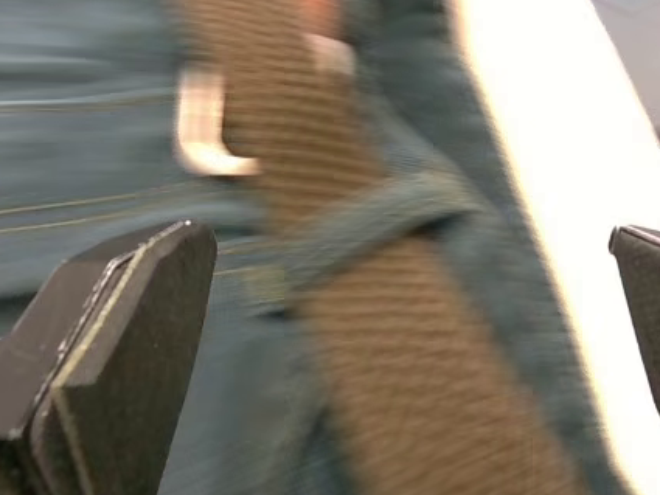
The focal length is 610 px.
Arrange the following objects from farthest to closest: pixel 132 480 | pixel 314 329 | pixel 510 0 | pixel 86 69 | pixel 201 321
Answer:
pixel 510 0, pixel 86 69, pixel 314 329, pixel 201 321, pixel 132 480

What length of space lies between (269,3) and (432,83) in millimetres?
59

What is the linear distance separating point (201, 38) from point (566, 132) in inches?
5.17

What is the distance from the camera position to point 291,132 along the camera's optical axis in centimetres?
16.4

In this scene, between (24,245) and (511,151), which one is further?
(511,151)

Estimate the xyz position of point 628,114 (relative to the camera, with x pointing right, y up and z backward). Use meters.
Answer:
(0.116, 0.052, -0.224)

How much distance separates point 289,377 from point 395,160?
6.9 cm

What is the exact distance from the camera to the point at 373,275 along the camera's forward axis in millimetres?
147

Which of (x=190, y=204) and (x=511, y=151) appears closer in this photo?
(x=190, y=204)

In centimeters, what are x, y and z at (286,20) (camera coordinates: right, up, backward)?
(-1.3, 6.8, -17.9)

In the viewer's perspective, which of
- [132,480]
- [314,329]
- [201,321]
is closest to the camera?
[132,480]

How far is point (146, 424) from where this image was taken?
0.07 metres

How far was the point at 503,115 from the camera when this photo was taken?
212mm

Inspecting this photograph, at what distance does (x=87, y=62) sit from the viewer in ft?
0.61

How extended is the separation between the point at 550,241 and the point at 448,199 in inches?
1.86

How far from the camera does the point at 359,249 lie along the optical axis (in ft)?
0.49

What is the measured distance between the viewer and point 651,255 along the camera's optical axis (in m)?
0.09

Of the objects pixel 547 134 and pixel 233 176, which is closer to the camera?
pixel 233 176

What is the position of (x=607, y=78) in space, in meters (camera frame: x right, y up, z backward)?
(0.112, 0.068, -0.231)

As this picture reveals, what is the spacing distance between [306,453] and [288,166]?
0.07 m

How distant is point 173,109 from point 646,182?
0.17m

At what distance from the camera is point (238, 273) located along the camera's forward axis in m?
0.15

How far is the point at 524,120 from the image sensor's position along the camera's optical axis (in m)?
0.21
